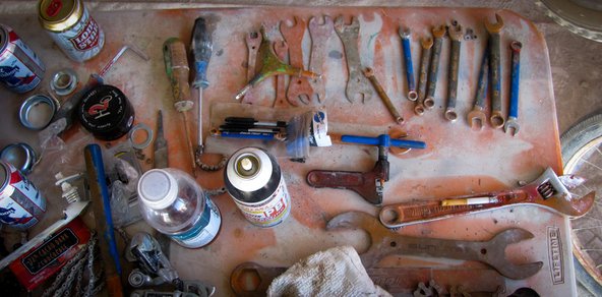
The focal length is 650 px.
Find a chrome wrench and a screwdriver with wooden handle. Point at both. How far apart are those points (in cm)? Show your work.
Chrome wrench: at (515, 90), depth ≈ 96.4 cm
Screwdriver with wooden handle: at (179, 84), depth ≈ 95.4 cm
Offset across the image ≈ 49.4 cm
Depth offset = 96.4 - 95.4 = 1.0 cm
Straight-line distance = √(offset across the image² + depth offset²) = √(49.4² + 1.0²) = 49.4 cm
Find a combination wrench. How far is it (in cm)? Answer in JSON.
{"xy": [495, 70], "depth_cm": 97.0}
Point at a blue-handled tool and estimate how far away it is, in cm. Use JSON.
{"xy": [363, 178], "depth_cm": 92.4}
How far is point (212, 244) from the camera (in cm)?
90.8
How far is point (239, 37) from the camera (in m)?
1.006
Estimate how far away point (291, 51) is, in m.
0.994
